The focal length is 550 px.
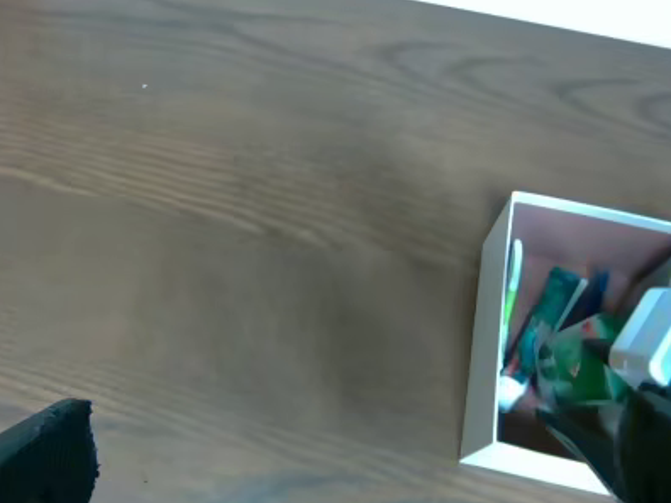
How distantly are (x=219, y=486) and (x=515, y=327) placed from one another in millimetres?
264

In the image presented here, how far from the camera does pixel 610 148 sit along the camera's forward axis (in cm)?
55.9

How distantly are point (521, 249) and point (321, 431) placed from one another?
0.733 ft

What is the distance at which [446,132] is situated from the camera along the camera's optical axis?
56.0cm

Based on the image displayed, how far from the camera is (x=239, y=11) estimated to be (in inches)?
24.84

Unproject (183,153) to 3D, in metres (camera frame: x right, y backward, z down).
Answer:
(-0.148, -0.537, -0.096)

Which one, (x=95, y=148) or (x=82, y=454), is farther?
(x=95, y=148)

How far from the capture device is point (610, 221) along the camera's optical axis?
422mm

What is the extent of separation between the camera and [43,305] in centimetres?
46.3

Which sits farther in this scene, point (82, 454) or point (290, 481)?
point (290, 481)

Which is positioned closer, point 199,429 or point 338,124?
point 199,429

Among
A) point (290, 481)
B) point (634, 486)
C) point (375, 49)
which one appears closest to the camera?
point (634, 486)

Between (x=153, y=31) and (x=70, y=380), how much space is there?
390 mm

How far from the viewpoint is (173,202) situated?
51.2cm

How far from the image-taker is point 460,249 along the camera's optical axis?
0.499 metres

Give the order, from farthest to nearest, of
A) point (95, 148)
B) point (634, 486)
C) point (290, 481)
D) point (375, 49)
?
point (375, 49), point (95, 148), point (290, 481), point (634, 486)

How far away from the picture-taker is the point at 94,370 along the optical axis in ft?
1.445

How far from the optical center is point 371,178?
0.531 metres

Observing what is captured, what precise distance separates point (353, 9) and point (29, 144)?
382 mm

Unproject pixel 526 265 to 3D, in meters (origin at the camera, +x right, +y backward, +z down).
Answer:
(0.170, -0.489, 0.012)

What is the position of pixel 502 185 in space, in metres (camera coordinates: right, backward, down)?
(0.163, -0.533, -0.065)

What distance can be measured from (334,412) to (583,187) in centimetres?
32.6

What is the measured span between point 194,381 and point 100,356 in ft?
0.258
